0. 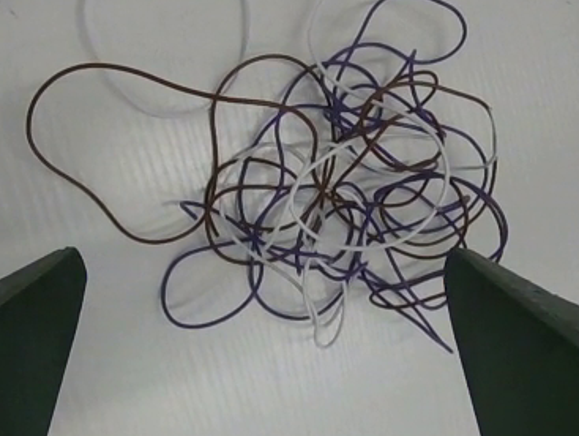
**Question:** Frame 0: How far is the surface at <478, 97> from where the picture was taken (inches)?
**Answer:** About 12.8 inches.

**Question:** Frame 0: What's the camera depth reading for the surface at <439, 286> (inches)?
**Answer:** About 12.7 inches.

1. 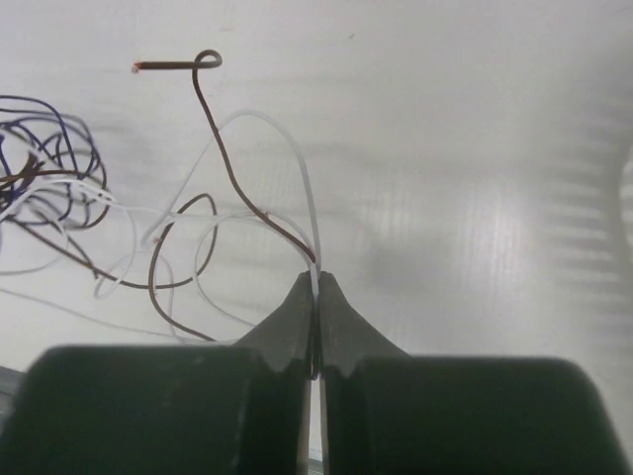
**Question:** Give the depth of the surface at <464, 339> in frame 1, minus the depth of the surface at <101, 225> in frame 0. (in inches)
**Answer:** -2.1 inches.

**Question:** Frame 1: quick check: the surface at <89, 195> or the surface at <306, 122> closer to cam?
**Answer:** The surface at <306, 122>.

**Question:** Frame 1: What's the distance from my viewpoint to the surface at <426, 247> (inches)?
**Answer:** About 8.7 inches.

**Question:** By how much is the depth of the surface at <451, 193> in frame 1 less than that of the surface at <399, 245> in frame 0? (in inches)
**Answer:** 4.0 inches.

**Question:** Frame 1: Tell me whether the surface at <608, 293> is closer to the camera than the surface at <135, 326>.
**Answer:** Yes.

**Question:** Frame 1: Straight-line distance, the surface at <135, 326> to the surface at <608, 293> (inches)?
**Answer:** About 11.7 inches.

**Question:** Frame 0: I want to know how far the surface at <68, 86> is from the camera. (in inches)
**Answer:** About 10.3 inches.

